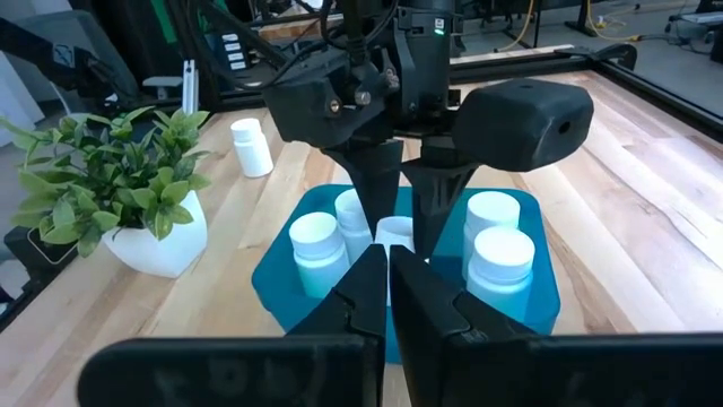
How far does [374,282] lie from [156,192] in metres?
0.250

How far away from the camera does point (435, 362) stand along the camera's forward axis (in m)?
0.066

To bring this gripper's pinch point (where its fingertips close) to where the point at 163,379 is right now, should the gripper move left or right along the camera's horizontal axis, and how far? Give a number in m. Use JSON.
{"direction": "left", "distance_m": 0.029}

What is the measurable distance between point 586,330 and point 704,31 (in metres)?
4.345

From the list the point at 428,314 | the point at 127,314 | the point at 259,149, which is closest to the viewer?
the point at 428,314

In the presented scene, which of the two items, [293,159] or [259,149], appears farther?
[293,159]

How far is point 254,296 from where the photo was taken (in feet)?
1.036

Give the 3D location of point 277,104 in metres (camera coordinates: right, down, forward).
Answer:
(-0.040, -0.047, 0.181)

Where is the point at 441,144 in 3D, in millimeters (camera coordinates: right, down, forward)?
(44, -30, 198)

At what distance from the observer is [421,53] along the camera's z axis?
0.194 metres

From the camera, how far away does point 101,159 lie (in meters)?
0.291

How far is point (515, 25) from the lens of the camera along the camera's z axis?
438.4 centimetres

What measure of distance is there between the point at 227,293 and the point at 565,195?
342 mm

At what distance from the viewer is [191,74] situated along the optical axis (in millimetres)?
672

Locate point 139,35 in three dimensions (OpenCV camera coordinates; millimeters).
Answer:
(-1717, -1286, 2841)

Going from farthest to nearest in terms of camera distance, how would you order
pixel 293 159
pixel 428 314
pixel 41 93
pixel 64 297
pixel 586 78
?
1. pixel 41 93
2. pixel 586 78
3. pixel 293 159
4. pixel 64 297
5. pixel 428 314

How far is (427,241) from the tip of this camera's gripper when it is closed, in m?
0.130

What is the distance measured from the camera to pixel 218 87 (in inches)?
28.53

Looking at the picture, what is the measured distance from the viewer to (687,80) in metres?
2.574

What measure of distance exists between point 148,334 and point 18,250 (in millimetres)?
182

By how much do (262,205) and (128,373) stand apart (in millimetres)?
412

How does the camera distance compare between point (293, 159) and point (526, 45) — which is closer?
point (293, 159)

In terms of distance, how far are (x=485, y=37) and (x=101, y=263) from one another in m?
4.452

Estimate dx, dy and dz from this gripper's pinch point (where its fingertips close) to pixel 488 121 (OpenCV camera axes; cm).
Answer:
(4.7, -5.4, 5.4)

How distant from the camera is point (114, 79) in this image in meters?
0.735

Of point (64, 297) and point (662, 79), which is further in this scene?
point (662, 79)

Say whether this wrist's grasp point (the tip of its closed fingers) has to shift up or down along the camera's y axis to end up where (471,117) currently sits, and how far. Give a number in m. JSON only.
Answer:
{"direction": "up", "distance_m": 0.057}
